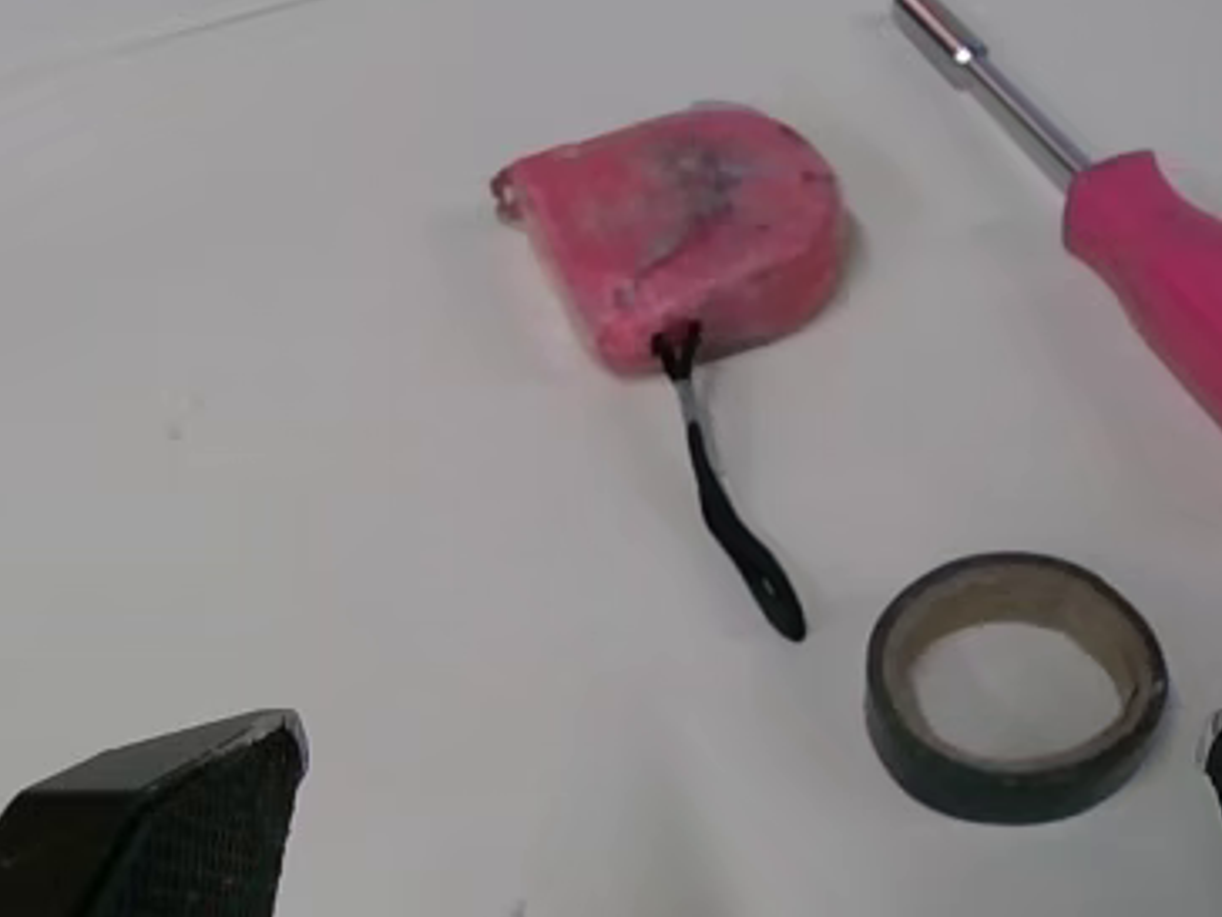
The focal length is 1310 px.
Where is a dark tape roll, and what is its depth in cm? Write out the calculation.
Position in the image: (1032, 589)
Opposite edges: (867, 688), (1166, 688)
Apparent size = 1166 - 867 = 299 px
Physical size ~ 4.1 cm
Depth = focal length * physical size / apparent size = 1310 * 4.1 / 299 = 18.0 cm
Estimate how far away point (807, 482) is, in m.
0.22
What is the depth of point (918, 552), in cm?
20.8
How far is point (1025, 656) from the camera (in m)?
0.20
